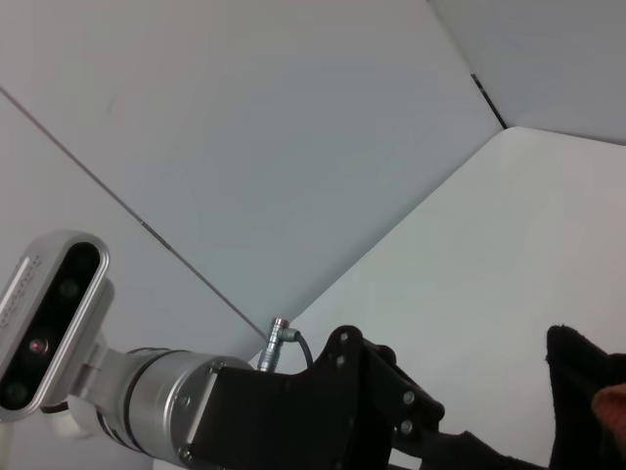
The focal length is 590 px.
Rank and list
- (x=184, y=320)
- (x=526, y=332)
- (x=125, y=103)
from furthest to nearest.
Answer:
(x=184, y=320) → (x=125, y=103) → (x=526, y=332)

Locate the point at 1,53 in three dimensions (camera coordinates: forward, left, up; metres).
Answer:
(0.575, 0.306, 0.176)

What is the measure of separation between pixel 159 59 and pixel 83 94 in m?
0.085

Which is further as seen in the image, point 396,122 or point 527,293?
point 396,122

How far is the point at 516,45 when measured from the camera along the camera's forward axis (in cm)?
61.9

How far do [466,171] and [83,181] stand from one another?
0.445 m

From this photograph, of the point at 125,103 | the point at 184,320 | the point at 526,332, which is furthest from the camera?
the point at 184,320

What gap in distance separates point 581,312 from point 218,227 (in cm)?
40.3

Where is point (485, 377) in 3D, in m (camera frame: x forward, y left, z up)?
(0.484, -0.135, -0.115)

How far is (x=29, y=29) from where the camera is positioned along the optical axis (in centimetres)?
57.6

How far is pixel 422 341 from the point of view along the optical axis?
56.2 cm

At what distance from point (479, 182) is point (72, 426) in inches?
19.98

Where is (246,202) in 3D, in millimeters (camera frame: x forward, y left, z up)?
(699, 86, 40)

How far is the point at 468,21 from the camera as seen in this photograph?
66.1 cm

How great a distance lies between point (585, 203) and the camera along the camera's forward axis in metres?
0.562

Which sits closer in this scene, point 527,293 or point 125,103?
point 527,293

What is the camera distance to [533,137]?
70.0cm

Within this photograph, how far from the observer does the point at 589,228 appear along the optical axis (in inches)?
21.06

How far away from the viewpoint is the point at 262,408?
238 mm

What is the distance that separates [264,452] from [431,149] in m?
0.586

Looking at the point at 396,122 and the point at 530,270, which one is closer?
the point at 530,270

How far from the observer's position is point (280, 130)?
2.252 ft

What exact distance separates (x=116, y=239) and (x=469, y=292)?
15.16 inches
